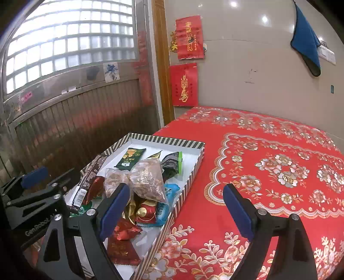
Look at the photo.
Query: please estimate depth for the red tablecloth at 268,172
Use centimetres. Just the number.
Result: 24.1
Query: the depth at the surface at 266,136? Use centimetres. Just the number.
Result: 38.0
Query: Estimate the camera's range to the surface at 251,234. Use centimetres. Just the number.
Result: 5.6
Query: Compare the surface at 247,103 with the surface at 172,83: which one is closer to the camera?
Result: surface at 247,103
